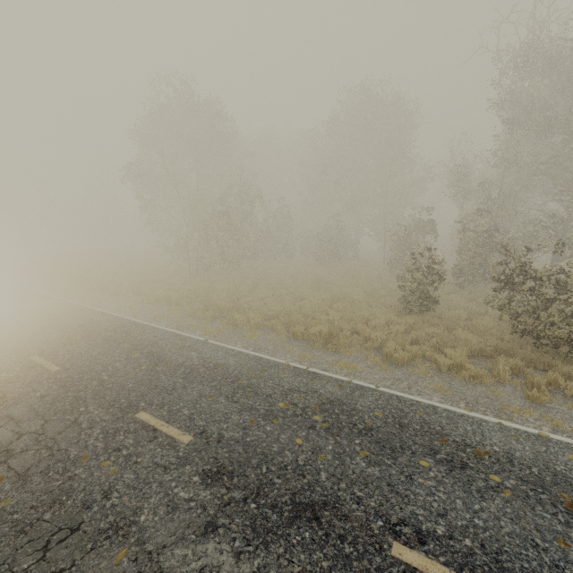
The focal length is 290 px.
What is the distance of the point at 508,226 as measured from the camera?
17.3 meters

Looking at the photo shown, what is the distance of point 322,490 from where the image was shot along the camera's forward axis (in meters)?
4.23

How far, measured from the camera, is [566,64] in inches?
511

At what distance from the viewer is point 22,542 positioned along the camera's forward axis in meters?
3.58

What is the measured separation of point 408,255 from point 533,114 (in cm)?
993

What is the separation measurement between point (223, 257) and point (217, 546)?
1952 centimetres

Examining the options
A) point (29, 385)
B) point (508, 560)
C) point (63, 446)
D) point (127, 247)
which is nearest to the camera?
point (508, 560)

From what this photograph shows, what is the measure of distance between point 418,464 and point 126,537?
4.33 metres

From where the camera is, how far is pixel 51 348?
884 cm

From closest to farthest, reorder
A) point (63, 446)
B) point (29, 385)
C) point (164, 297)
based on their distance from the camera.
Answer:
1. point (63, 446)
2. point (29, 385)
3. point (164, 297)

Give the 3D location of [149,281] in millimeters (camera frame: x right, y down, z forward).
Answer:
(-8705, -314, 18266)

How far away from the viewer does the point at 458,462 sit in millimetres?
4766

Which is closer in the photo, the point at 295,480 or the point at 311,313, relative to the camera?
the point at 295,480

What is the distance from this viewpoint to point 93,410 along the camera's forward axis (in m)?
5.98

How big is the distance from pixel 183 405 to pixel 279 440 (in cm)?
233

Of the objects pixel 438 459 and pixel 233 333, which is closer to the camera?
pixel 438 459

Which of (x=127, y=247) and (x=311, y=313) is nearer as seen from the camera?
(x=311, y=313)

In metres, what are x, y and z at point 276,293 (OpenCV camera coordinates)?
(-0.57, 0.37, 15.90)

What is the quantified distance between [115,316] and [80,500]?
931 centimetres
